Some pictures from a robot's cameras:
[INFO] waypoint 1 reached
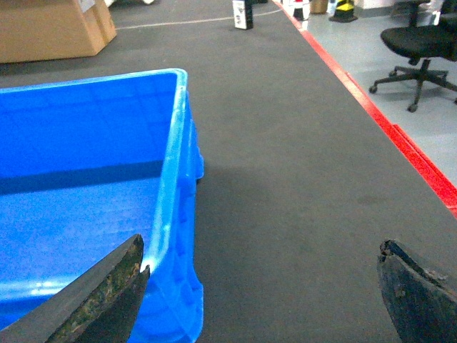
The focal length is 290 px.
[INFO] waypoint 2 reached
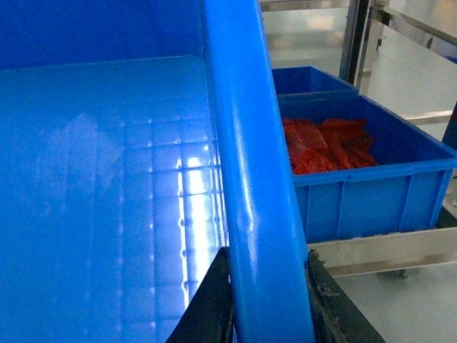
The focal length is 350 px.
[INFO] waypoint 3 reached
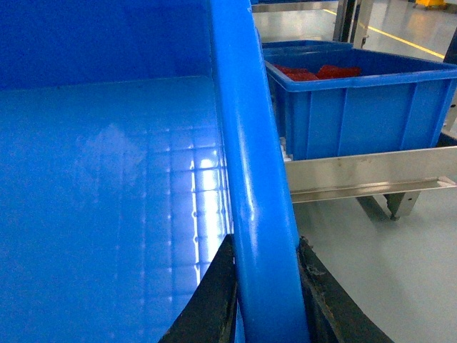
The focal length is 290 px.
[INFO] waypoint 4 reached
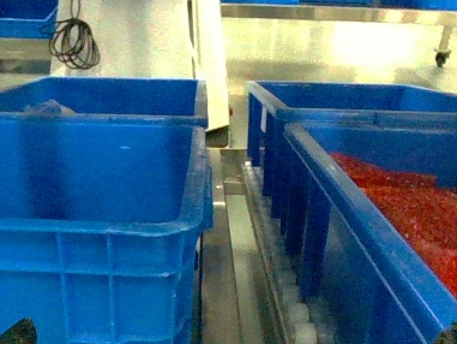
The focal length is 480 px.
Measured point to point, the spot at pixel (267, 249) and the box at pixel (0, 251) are 17 inches apart.
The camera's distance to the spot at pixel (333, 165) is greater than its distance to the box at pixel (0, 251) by 7 inches.
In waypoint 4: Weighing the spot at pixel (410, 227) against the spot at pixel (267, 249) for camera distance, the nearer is the spot at pixel (410, 227).
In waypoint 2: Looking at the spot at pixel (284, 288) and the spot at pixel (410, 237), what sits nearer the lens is the spot at pixel (284, 288).
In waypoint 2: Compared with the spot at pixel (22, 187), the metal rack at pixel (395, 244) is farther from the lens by 19 inches.
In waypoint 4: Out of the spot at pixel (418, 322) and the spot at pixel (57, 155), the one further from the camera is the spot at pixel (57, 155).
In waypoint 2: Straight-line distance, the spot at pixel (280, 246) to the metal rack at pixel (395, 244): 30 inches.
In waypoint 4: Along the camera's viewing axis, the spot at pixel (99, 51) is 53 inches out.
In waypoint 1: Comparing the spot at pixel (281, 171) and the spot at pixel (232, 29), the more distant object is the spot at pixel (232, 29).
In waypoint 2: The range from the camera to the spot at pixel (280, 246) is 3 inches.
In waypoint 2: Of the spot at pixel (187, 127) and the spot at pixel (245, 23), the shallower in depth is the spot at pixel (245, 23).
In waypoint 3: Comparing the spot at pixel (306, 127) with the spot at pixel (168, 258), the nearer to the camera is the spot at pixel (168, 258).
